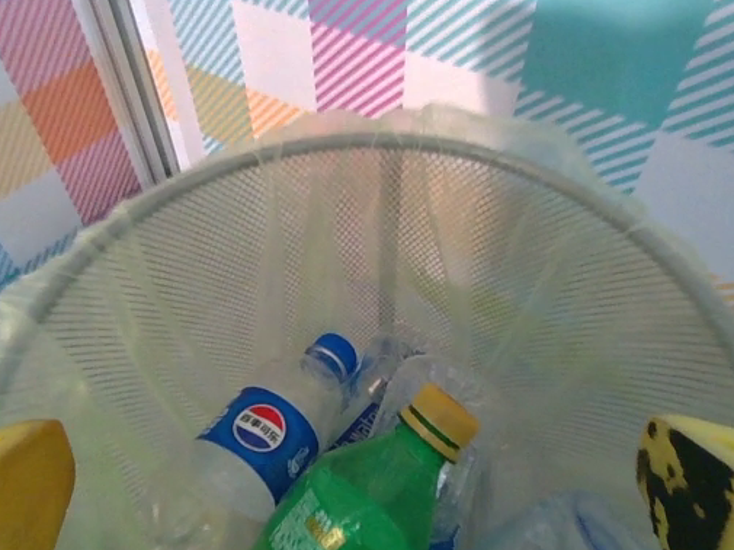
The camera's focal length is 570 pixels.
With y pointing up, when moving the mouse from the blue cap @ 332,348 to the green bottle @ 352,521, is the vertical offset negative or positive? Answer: Negative
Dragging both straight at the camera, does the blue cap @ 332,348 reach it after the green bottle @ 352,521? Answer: Yes
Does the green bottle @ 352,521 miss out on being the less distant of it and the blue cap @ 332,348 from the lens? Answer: No
